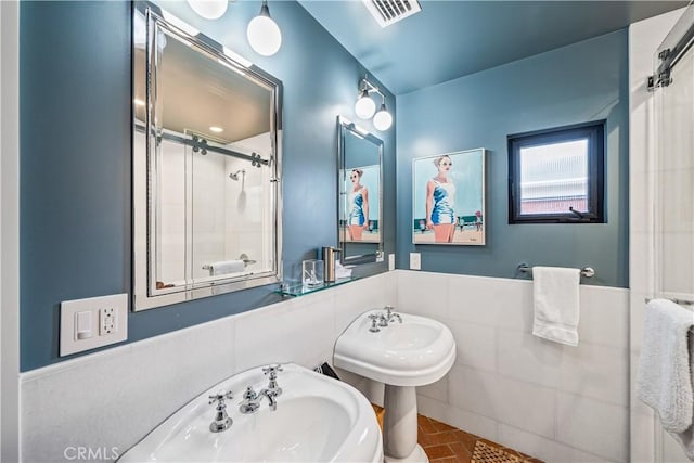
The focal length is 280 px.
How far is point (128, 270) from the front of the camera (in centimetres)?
73

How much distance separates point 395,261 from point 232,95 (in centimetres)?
152

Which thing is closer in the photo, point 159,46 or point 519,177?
point 159,46

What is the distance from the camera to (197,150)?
3.00 ft

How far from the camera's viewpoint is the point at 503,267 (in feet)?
5.60

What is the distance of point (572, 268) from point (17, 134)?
2.18m

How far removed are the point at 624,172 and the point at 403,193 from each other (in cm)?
119

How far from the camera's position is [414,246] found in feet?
6.67

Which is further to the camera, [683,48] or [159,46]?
[683,48]

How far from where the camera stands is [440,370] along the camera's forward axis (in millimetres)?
1255

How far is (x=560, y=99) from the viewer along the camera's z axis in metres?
1.56

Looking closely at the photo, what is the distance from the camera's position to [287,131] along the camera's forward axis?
1236 millimetres

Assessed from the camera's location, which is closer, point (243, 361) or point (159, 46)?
point (159, 46)

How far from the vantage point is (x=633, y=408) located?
1.34 meters

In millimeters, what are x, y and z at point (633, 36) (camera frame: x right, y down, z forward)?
(1420, -966, 1367)

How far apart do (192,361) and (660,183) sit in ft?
6.87

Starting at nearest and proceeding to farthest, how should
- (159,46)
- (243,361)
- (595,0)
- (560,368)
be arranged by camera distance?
1. (159,46)
2. (243,361)
3. (595,0)
4. (560,368)

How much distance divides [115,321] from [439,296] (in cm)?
174

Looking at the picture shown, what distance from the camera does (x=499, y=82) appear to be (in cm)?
174

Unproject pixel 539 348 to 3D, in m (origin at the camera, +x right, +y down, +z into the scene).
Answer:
(1.11, 0.68, 1.59)

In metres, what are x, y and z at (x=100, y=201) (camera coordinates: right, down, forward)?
(-0.61, -0.08, 0.68)

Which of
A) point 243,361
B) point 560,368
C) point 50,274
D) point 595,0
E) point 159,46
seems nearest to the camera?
point 50,274

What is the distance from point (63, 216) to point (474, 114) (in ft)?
6.67
